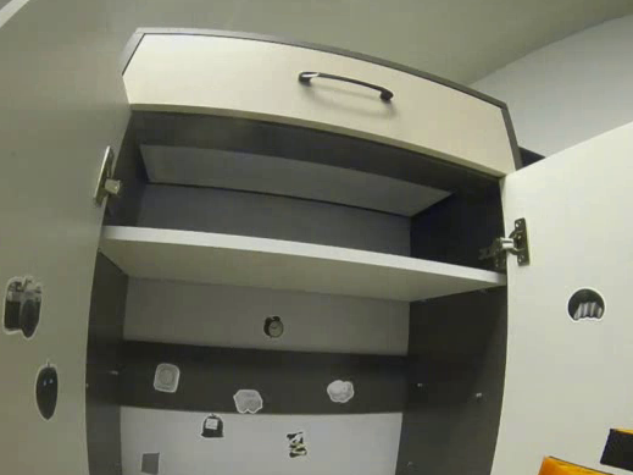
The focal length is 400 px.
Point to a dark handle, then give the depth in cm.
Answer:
(345, 83), 44.0 cm

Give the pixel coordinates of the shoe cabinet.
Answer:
[292, 266]

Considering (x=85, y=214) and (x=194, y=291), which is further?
(x=194, y=291)

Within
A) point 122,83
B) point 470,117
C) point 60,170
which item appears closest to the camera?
point 60,170

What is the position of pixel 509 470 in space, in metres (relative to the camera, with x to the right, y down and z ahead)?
(0.232, 0.285, 0.331)

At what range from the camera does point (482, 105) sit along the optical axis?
1.660 feet

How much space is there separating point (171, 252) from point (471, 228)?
0.404m

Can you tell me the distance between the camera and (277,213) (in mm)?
652

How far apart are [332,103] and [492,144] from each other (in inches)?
8.79

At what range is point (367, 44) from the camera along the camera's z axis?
1.629m

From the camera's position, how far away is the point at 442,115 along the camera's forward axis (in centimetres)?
46.9

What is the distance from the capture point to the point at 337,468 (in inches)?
20.84

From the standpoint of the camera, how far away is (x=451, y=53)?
5.302 ft

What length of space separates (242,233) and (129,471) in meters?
0.477

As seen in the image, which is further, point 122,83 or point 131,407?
point 131,407

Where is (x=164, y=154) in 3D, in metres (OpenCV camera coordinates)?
(-0.206, -0.140, 0.507)

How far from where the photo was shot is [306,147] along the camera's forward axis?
0.455m

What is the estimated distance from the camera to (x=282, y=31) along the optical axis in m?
1.557

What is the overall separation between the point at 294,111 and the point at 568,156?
1.019 ft
